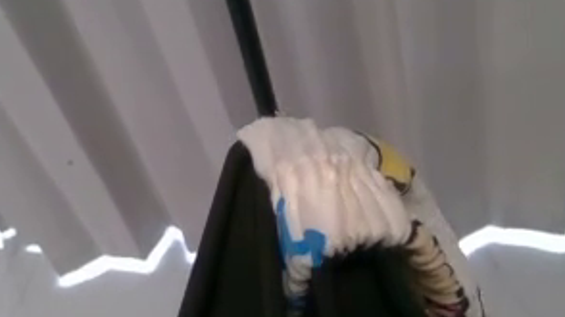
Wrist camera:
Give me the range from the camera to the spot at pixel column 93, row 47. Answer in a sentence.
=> It's 118.7 centimeters away.
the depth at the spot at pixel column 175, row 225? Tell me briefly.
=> About 155.4 centimeters.
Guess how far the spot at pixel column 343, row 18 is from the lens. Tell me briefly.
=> Depth: 112.4 centimeters.
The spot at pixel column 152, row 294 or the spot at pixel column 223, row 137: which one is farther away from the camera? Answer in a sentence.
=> The spot at pixel column 152, row 294 sits farther back.
